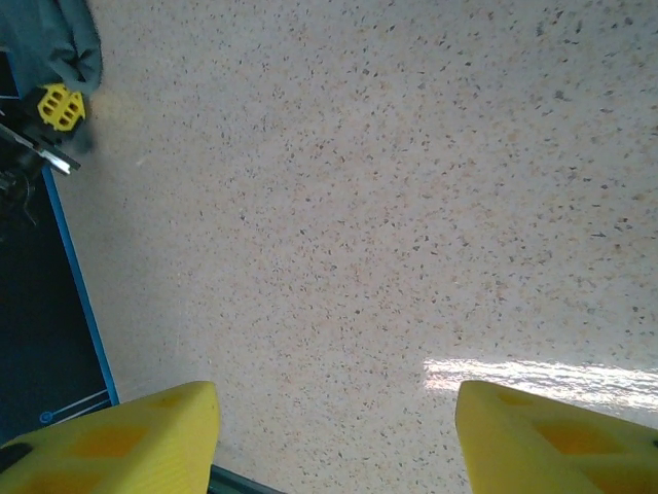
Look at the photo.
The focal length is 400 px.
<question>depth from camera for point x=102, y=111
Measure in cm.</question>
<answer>48.5 cm.</answer>
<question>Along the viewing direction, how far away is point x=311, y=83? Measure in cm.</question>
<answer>27.5 cm.</answer>
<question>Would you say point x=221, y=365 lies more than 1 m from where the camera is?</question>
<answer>No.</answer>
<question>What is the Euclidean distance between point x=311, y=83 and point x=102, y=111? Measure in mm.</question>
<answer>342 mm.</answer>
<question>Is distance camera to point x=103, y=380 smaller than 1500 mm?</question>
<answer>Yes.</answer>
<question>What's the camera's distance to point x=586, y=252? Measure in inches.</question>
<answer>7.6 in.</answer>
